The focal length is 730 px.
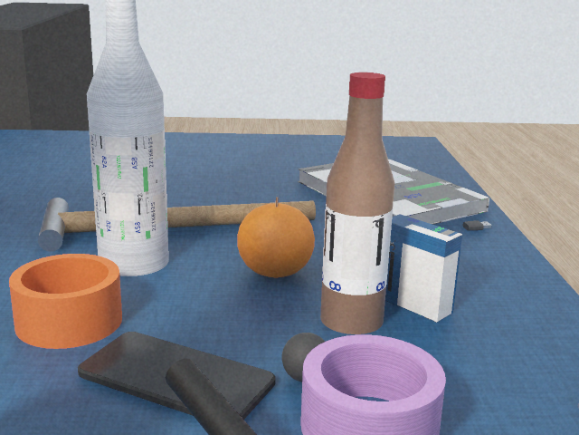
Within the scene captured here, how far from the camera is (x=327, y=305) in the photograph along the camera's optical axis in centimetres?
67.3

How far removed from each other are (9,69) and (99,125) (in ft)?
3.131

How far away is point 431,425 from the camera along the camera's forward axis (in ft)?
1.637

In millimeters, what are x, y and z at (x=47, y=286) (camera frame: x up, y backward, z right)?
(-66, -692, -230)

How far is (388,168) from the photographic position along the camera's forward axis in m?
0.633

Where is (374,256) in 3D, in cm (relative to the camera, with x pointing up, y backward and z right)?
(-3.5, -64.4, 7.5)

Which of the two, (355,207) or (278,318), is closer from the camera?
(355,207)

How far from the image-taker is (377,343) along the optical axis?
1.838 ft

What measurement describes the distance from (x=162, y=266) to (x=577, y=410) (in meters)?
0.436

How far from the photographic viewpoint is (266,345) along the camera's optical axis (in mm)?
645

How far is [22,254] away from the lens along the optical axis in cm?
81.5

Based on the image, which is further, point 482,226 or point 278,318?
point 482,226

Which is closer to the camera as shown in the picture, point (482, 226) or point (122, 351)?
point (122, 351)

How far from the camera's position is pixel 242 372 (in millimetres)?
589

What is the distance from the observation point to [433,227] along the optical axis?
0.694 meters

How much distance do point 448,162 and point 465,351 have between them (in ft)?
2.007

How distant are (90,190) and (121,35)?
0.369m
